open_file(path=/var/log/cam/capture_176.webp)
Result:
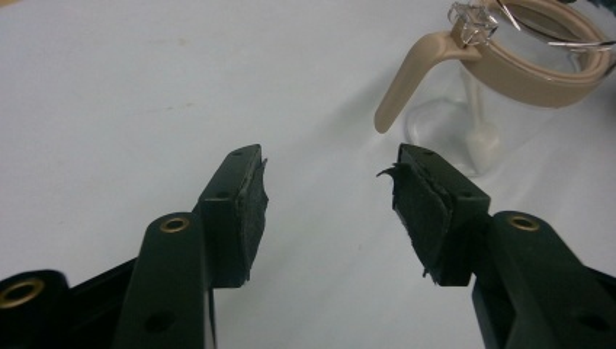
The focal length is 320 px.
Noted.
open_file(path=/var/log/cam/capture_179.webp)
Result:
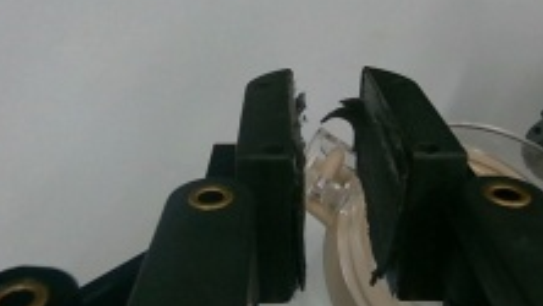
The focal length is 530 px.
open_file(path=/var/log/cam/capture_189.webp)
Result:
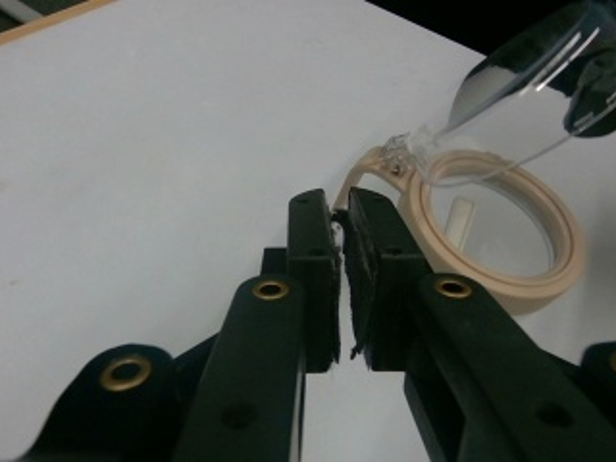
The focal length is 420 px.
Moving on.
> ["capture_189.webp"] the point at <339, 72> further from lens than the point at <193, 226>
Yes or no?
yes
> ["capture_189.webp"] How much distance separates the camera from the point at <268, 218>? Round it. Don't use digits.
eleven inches
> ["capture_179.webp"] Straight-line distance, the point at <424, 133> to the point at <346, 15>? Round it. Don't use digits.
eleven inches
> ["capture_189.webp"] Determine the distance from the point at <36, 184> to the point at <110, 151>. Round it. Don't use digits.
two inches
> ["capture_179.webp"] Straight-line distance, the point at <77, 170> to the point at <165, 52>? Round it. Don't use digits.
three inches
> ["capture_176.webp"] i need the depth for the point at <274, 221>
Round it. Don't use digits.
eight inches
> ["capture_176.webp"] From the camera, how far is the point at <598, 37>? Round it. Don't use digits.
seven inches
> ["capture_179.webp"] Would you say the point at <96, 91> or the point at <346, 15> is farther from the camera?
the point at <346, 15>
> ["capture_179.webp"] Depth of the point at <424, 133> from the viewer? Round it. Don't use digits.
three inches
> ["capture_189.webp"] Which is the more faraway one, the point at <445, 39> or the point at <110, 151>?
the point at <445, 39>
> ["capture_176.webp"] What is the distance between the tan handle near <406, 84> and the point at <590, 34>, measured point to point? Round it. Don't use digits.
four inches
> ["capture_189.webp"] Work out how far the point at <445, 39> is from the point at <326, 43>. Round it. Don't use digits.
six inches
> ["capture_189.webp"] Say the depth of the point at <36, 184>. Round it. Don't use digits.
ten inches
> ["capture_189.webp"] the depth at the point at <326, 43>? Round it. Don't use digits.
sixteen inches
